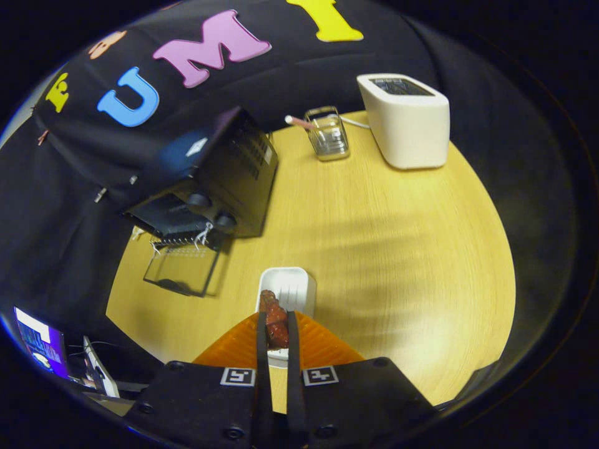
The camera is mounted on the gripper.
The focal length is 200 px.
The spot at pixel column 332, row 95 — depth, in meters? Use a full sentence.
From where the picture was taken, the spot at pixel column 332, row 95 is about 0.551 m away.
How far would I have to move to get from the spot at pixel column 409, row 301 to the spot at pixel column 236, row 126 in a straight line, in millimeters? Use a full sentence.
A string stretched from the spot at pixel column 409, row 301 to the spot at pixel column 236, row 126 would measure 422 mm.
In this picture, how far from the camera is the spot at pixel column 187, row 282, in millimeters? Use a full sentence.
The spot at pixel column 187, row 282 is at a depth of 370 mm.
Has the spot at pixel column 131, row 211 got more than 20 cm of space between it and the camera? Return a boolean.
true
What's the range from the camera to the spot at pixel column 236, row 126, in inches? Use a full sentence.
In camera coordinates, the spot at pixel column 236, row 126 has a depth of 12.8 in.
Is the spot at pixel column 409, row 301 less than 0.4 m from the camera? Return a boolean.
true
